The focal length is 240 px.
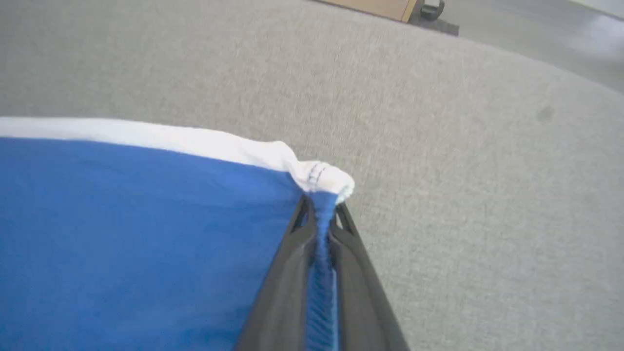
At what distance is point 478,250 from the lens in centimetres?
16.6

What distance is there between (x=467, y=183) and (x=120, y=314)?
0.786 ft

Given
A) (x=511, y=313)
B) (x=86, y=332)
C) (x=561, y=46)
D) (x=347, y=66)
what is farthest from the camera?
(x=561, y=46)

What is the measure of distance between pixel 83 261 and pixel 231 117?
0.424ft

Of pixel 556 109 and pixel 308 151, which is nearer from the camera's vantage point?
pixel 308 151

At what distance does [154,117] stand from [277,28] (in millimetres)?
134

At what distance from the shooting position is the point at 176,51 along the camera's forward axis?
0.205 m

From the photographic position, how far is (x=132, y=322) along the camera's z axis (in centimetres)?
12.3

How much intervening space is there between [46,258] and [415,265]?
0.228m

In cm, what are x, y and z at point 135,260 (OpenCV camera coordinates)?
(-10.4, 5.1, 13.9)

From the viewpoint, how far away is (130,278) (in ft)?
0.445

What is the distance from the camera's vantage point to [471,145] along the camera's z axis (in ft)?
0.631

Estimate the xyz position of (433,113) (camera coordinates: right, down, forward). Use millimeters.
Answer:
(100, -50, 200)

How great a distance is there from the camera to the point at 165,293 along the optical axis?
0.132 metres

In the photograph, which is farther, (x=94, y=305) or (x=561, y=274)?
(x=561, y=274)

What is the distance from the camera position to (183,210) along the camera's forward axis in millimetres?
144

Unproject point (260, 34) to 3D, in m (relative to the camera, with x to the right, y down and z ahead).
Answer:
(-0.048, -0.127, 0.218)

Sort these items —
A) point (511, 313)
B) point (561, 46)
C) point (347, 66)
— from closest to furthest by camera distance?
point (511, 313) → point (347, 66) → point (561, 46)

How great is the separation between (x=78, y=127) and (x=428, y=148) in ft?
0.825

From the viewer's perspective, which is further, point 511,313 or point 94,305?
point 511,313

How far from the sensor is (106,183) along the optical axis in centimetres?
14.9

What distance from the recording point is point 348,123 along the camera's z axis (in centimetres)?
19.0

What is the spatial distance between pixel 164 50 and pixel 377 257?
23.9 centimetres
